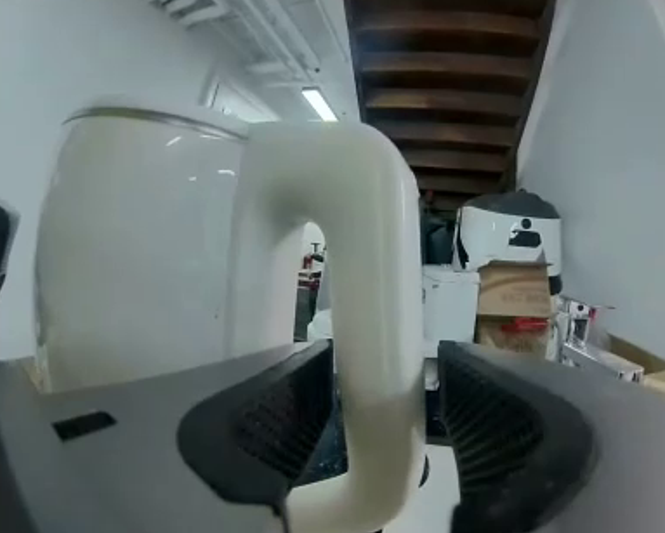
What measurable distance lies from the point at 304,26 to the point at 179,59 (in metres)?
1.075

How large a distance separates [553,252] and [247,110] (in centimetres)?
288.3

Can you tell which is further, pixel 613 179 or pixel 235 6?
pixel 235 6

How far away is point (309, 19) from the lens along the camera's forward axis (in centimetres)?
162.5

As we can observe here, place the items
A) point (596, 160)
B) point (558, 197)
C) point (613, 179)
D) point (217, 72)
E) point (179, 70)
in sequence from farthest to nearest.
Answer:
point (217, 72), point (179, 70), point (558, 197), point (596, 160), point (613, 179)

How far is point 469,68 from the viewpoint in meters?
1.236

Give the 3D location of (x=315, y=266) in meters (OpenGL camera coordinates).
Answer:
(-0.294, -0.004, -4.470)

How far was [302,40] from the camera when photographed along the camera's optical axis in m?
1.713

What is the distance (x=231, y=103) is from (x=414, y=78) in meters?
1.740

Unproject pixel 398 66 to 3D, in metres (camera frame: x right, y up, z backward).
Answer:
(0.401, 1.325, -1.399)

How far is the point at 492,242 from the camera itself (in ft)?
3.644

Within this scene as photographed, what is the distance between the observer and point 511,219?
1.058 meters

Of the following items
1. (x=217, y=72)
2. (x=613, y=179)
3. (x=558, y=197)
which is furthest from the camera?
(x=217, y=72)

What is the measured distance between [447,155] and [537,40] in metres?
1.152

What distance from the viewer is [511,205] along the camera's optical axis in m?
1.075

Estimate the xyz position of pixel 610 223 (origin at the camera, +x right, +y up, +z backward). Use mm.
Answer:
(1145, 136, -718)

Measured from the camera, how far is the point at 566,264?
42.34 inches

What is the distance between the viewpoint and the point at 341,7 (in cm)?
130.3

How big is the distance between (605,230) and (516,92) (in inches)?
48.14

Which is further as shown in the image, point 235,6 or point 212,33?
point 212,33

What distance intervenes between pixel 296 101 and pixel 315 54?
119.2cm

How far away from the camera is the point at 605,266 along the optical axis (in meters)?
0.757

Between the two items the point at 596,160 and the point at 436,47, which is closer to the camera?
the point at 596,160
